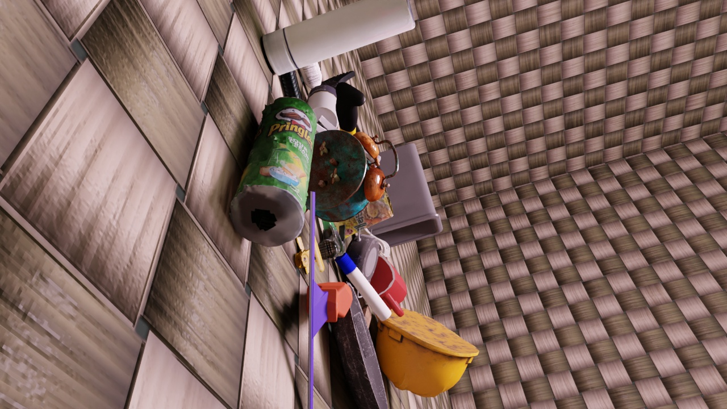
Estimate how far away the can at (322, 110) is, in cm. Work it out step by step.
Opposite edges: (319, 85), (326, 130)
Real span across the view ~ 8.6 cm
Apparent span = sqrt((326 - 319)**2 + (130 - 85)**2) = 46 px
Focal length ~ 520 px
Distance = focal length * real span / apparent span = 520 * 8.6 / 46 = 97.2 cm
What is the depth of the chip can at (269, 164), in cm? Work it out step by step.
Opposite edges: (305, 102), (256, 243)
Real span across the view ~ 16.5 cm
Apparent span = sqrt((305 - 256)**2 + (243 - 102)**2) = 149 px
Distance = focal length * real span / apparent span = 520 * 16.5 / 149 = 57.6 cm
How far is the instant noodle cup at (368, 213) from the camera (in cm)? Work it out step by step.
Opposite edges: (338, 232), (391, 202)
Real span across the view ~ 11.2 cm
Apparent span = sqrt((391 - 338)**2 + (232 - 202)**2) = 61 px
Distance = focal length * real span / apparent span = 520 * 11.2 / 61 = 95.5 cm
